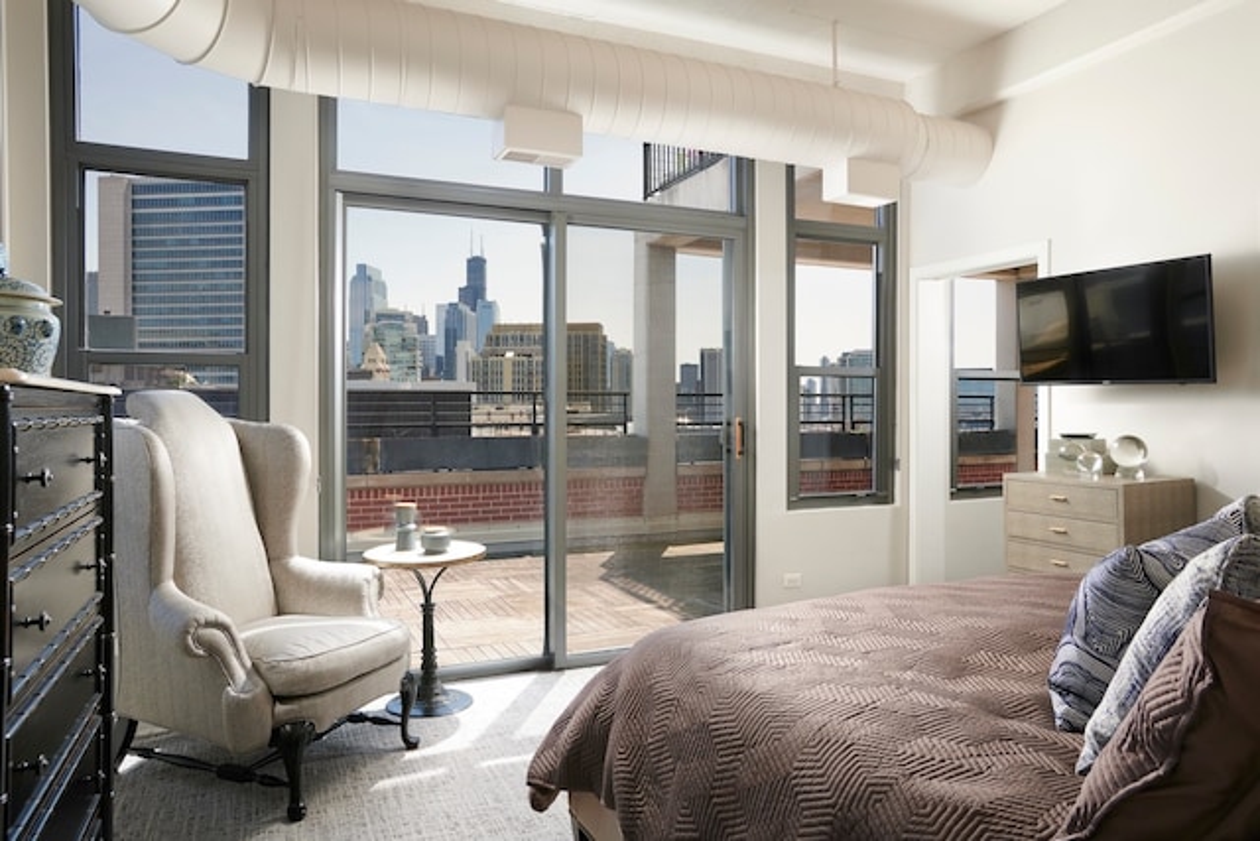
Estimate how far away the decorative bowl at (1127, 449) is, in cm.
384.4
